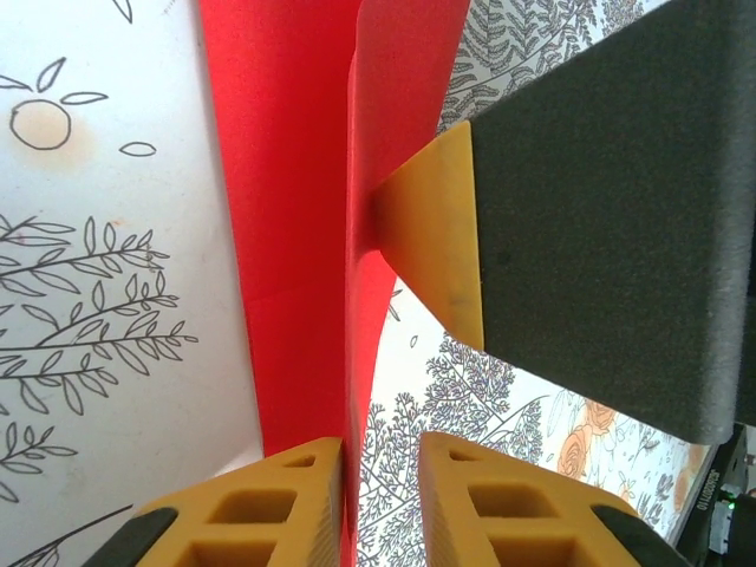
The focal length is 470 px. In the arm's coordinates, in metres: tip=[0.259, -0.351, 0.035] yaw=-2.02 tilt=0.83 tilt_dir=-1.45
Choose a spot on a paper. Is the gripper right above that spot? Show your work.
Paper: at (126, 392)
Where the gripper would land: (318, 429)
Gap right in the picture ~ -0.041 m
Gap up in the picture ~ 0.016 m
Picture right, in the arm's axes = (cos(yaw), sin(yaw)) = (cos(-2.02), sin(-2.02)) = (-0.434, -0.901)
Picture up, in the arm's axes = (-sin(yaw), cos(yaw)) = (0.901, -0.434)
Move = gap right * picture right + gap up * picture up = -0.041 * (-0.434, -0.901) + 0.016 * (0.901, -0.434) = (0.032, 0.030) m
Target = tip + move = (0.259, -0.351) + (0.032, 0.030) = (0.291, -0.321) m
Length of the move = sqrt(0.032**2 + 0.030**2) = 0.044 m
Lined up (within 0.02 m)? 0.044 >= 0.02, so no
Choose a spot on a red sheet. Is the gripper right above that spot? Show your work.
Red sheet: at (315, 288)
Where the gripper would land: (318, 429)
Gap right in the picture ~ 0.000 m
Gap up in the picture ~ 0.033 m
Picture right, in the arm's axes = (cos(yaw), sin(yaw)) = (cos(-2.02), sin(-2.02)) = (-0.434, -0.901)
Picture up, in the arm's axes = (-sin(yaw), cos(yaw)) = (0.901, -0.434)
Move = gap right * picture right + gap up * picture up = 0.000 * (-0.434, -0.901) + 0.033 * (0.901, -0.434) = (0.030, -0.014) m
Target = tip + move = (0.259, -0.351) + (0.030, -0.014) = (0.289, -0.365) m
Length of the move = sqrt(0.030**2 + (-0.014)**2) = 0.033 m
Lined up (within 0.02 m)? 0.033 >= 0.02, so no
